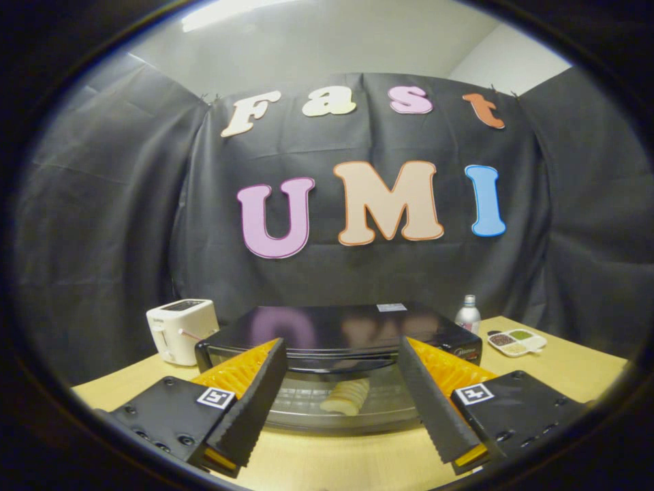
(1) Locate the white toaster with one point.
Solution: (180, 329)
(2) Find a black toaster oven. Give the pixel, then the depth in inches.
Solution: (340, 341), 8.5 inches
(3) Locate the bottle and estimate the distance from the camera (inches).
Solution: (467, 315), 16.1 inches
